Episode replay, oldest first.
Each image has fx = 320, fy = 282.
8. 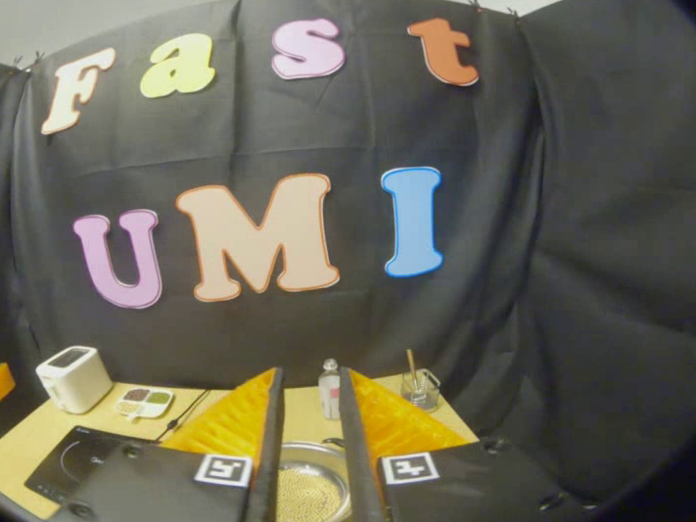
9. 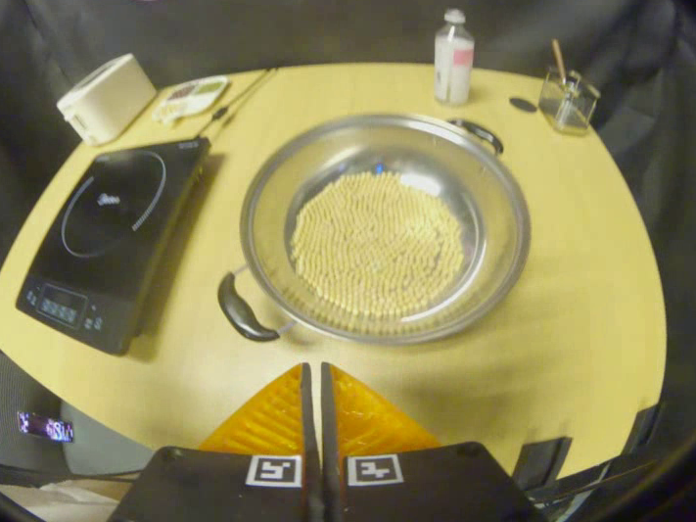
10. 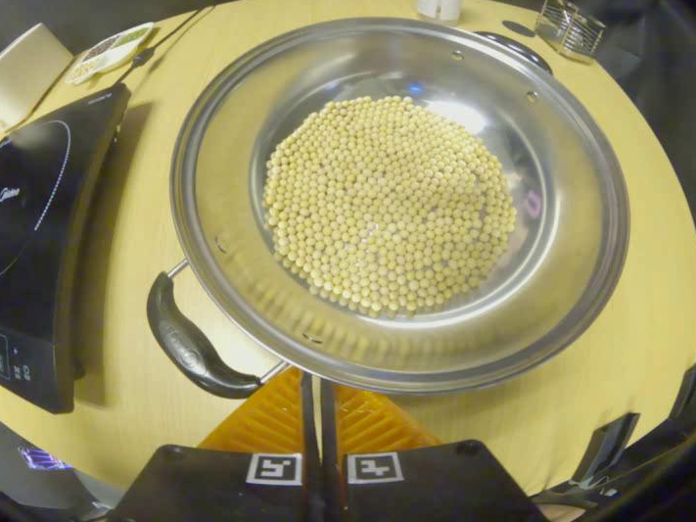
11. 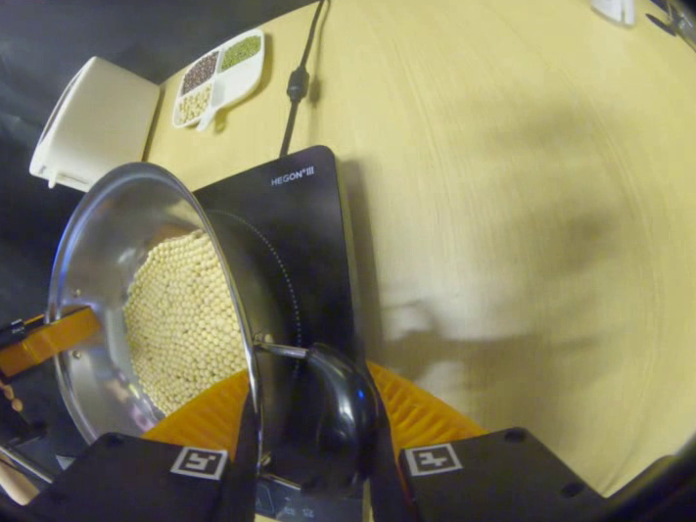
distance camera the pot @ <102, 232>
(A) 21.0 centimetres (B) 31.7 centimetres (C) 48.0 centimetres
A

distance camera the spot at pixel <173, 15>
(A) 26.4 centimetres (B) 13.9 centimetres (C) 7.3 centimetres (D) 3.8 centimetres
A

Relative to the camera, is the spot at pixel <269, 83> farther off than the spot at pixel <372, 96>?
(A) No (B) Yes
B

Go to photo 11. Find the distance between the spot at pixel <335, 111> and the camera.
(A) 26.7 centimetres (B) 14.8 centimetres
A

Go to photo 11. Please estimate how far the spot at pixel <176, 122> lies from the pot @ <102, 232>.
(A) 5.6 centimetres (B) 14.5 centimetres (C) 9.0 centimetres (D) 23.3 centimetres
D

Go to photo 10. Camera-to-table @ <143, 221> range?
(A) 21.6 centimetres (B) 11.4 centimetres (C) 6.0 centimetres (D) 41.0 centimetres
A

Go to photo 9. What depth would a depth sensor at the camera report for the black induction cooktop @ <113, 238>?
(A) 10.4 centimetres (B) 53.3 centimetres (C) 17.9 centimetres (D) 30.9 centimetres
D

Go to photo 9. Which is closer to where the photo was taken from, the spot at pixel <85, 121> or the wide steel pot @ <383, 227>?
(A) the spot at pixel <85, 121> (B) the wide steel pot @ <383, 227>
B

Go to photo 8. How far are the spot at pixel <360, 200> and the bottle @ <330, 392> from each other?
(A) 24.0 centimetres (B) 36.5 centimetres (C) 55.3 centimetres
C

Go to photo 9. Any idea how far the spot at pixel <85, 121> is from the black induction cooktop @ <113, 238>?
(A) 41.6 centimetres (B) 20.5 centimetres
A

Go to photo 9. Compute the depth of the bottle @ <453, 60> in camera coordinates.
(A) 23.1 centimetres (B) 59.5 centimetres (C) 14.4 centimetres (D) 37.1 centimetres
D

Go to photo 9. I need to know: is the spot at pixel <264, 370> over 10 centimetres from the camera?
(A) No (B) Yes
B

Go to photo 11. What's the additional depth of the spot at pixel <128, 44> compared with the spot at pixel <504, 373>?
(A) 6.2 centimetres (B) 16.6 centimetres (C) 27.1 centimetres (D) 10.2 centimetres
D

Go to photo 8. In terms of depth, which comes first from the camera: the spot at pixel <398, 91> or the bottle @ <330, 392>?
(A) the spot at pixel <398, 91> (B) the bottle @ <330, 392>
B

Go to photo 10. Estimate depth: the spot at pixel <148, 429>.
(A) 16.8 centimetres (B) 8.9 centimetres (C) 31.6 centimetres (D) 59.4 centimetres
A

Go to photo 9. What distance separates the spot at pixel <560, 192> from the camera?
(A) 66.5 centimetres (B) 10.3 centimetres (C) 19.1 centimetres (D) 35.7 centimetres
D

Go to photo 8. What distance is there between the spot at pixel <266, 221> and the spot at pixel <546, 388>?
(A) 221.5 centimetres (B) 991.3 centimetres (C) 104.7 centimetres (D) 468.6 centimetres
C

